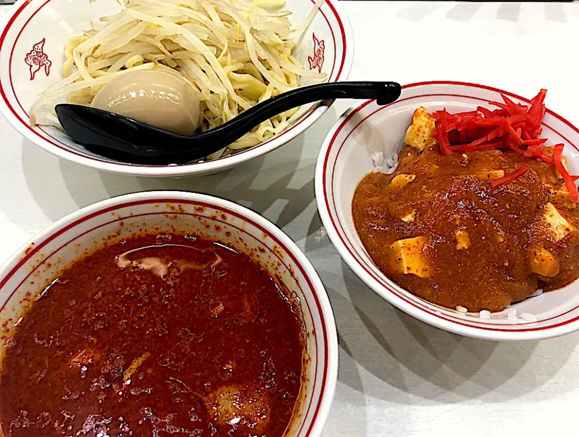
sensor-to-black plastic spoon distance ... 12.9 in
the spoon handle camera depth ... 12.9 in
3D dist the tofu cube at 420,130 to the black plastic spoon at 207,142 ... 4.3 in
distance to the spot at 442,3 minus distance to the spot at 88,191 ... 4.2 in
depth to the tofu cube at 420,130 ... 13.5 in
